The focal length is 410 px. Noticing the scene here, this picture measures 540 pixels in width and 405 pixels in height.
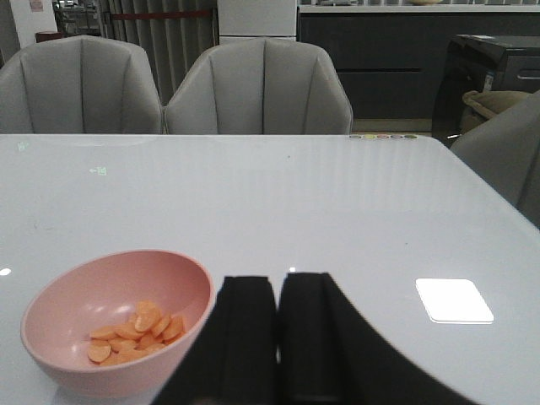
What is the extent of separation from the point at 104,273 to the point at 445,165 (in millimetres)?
576

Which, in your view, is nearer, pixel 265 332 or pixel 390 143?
pixel 265 332

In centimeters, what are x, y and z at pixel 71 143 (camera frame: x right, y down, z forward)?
(-38.9, -9.9, 83.1)

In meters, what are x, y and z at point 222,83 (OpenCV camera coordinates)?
(-0.122, -0.297, 1.125)

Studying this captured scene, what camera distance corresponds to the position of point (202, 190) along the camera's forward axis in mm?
624

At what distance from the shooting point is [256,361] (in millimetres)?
78

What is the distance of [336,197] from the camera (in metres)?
0.598

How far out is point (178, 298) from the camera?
367mm

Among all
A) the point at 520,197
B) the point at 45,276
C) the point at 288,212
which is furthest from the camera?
the point at 520,197

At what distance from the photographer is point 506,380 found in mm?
313

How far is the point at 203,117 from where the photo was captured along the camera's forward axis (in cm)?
110.8

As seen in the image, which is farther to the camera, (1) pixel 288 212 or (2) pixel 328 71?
(2) pixel 328 71

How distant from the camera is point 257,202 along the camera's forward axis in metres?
0.588

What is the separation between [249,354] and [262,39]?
1171mm

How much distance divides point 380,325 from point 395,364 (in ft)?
1.031

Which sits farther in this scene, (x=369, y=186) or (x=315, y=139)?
(x=315, y=139)

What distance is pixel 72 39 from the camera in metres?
1.158

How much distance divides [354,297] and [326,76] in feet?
2.537

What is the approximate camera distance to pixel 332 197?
0.598m

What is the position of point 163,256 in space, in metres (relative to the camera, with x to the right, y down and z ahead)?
(-0.093, 0.056, 0.371)

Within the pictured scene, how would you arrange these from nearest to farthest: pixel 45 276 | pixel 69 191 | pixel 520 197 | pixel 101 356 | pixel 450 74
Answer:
pixel 101 356 → pixel 45 276 → pixel 69 191 → pixel 520 197 → pixel 450 74

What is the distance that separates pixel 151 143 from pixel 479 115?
122.9 cm
